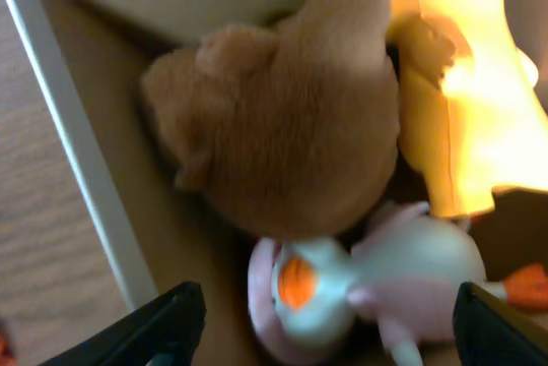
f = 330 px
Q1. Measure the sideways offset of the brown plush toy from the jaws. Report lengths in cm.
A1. left by 1.6 cm

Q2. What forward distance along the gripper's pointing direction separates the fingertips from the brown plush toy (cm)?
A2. 4.1 cm

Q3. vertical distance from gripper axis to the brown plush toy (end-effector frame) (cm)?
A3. up by 4.8 cm

